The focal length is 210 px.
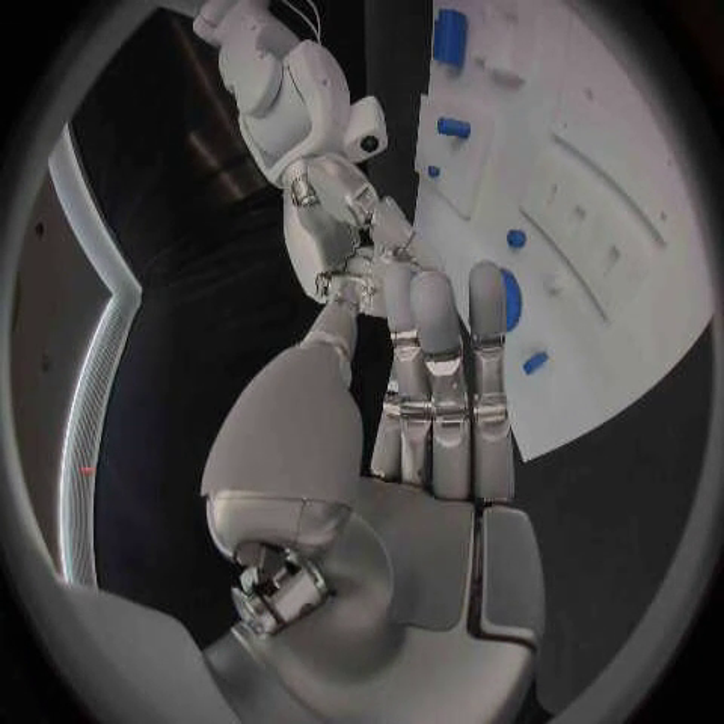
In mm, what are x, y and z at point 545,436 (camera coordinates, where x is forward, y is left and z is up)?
(164, -193, -64)

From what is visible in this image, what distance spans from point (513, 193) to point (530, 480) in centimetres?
26.2

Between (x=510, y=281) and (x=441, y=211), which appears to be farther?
(x=441, y=211)

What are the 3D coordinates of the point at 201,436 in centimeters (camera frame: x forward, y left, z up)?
(57.2, 59.1, -21.2)

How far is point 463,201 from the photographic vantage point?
0.199 metres

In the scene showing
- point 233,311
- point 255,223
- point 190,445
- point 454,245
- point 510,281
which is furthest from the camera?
point 255,223

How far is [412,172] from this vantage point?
315 millimetres

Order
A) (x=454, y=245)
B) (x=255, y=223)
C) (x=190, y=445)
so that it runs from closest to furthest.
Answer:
(x=454, y=245), (x=190, y=445), (x=255, y=223)

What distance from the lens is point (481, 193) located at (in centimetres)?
17.8

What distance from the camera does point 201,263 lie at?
95.2cm

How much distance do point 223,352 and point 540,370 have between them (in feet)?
3.049

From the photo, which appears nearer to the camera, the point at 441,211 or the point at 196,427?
the point at 441,211

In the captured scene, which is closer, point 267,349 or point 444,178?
point 444,178

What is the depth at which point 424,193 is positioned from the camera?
0.959 feet

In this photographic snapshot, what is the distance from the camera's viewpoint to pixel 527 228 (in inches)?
5.43

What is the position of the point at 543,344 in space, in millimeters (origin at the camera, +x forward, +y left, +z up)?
(153, -173, 14)

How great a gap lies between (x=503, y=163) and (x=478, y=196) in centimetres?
4.8

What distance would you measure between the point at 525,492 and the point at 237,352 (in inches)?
35.06

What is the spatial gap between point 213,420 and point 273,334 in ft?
1.128

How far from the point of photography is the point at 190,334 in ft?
2.475

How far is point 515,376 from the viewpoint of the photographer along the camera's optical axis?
202 mm

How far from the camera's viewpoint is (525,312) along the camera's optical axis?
0.552 ft

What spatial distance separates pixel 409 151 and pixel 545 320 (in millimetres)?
333
